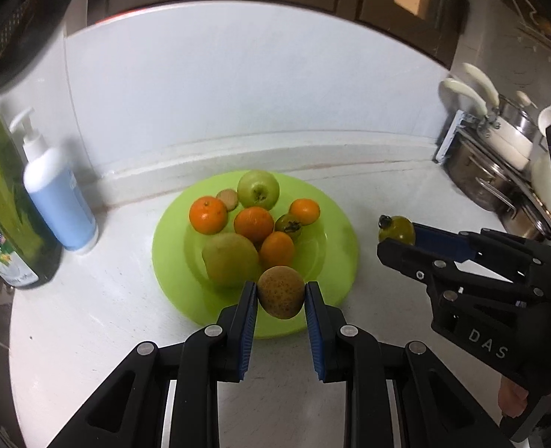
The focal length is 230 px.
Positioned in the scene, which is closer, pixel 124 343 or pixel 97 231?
pixel 124 343

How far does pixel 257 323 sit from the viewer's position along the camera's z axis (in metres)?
0.18

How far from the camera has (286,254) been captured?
218mm

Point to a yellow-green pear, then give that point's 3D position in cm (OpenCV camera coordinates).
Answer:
(229,258), at (-3.8, 2.9, 18.5)

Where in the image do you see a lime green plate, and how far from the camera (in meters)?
(335, 253), 0.241 meters

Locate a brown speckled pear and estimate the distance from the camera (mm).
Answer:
[280, 292], 110 mm

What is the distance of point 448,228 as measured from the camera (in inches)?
12.52

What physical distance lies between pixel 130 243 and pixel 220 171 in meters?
0.16

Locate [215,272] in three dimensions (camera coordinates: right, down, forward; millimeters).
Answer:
(-50, 41, 184)

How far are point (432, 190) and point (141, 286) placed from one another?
525 millimetres

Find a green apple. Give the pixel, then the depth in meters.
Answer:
(258,194), 0.258 meters

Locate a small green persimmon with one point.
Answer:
(288, 227)

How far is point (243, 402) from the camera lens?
14.4 cm

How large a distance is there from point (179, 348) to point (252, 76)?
0.947 ft

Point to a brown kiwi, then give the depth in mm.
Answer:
(228, 199), 263 mm

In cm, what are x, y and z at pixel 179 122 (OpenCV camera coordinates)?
(-12.2, -13.0, 25.2)

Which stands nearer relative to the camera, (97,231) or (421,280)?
(421,280)

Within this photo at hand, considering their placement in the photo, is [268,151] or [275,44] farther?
[268,151]

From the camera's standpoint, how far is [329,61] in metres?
0.26

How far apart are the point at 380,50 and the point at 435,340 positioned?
411 millimetres

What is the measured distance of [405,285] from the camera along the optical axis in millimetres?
235

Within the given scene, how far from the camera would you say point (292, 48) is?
22.8 centimetres

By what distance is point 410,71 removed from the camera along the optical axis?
295 millimetres
